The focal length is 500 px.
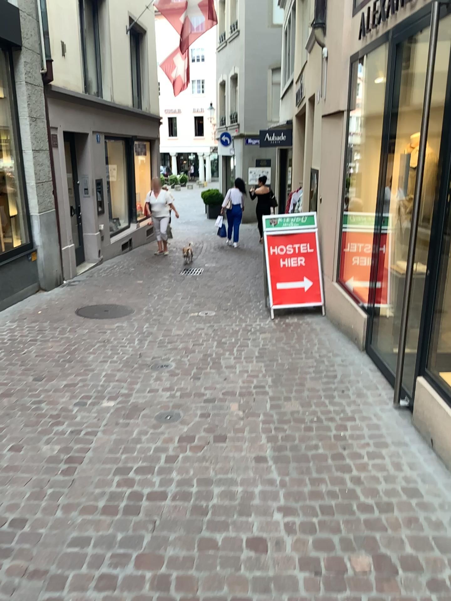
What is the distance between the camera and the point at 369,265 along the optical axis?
4191 millimetres

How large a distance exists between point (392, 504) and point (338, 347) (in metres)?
2.16

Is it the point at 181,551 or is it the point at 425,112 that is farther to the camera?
the point at 425,112

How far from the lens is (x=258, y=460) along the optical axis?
2803 millimetres

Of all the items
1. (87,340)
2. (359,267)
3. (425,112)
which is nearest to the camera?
(425,112)

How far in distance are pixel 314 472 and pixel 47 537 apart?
4.44 ft

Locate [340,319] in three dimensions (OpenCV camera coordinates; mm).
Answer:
(1144, 250, 4945)

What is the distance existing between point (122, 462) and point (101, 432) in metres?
0.40

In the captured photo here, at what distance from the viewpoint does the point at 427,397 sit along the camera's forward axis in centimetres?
298

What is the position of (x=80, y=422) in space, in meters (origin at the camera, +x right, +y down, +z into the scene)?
(-0.95, 0.84, 3.28)

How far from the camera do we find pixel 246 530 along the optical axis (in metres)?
2.25

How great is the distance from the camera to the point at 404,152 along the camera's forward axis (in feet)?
10.3

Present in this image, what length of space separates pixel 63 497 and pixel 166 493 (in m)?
0.51

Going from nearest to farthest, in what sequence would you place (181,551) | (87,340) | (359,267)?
(181,551) < (359,267) < (87,340)

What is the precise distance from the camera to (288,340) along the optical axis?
4.72 meters

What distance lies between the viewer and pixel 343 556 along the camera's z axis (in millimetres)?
2086

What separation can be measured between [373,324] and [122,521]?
2728 mm

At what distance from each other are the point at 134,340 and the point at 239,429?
2007mm

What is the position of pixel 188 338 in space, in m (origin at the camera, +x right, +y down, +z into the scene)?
(-0.36, 0.43, 4.89)

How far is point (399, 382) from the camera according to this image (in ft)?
11.0

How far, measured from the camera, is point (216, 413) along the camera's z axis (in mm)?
3373

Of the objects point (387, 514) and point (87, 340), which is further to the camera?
point (87, 340)

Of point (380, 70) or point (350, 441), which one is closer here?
point (350, 441)
